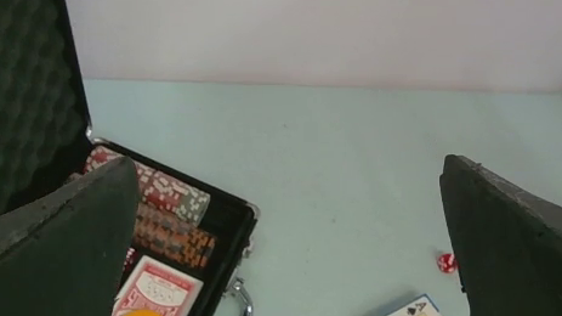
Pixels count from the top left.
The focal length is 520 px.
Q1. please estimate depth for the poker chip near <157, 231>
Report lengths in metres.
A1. 0.51 m.

